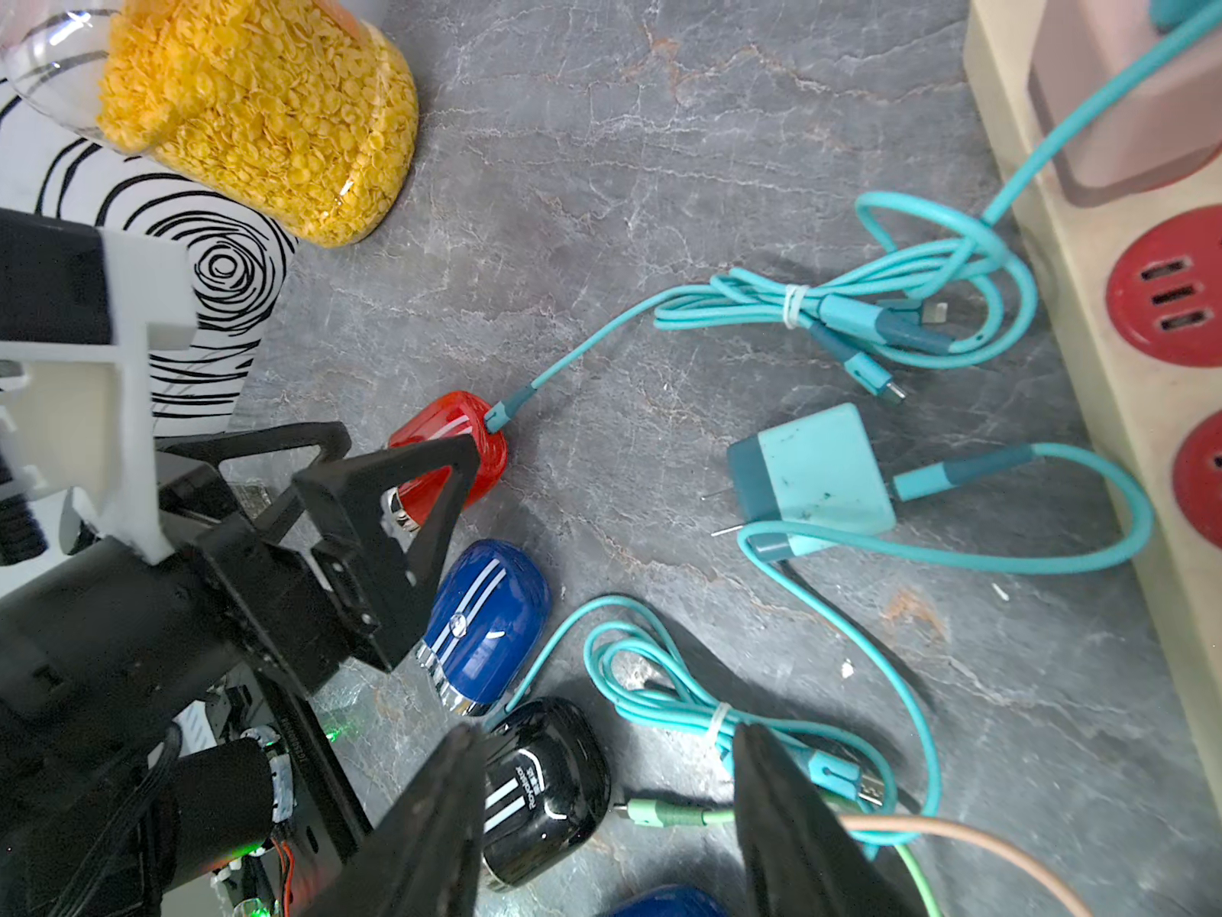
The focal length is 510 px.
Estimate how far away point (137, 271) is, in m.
0.146
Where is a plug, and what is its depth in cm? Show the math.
Pixel: (803, 469)
Edge pixels: (741, 509), (876, 463)
Size in the image = √((876 − 741)² + (509 − 463)²) = 143 px
Physical size ≈ 4.4 cm
Distance = focal length × physical size ÷ size in the image = 510 × 4.4 ÷ 143 = 15.7 cm
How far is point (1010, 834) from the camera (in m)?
0.153
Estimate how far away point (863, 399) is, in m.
0.187
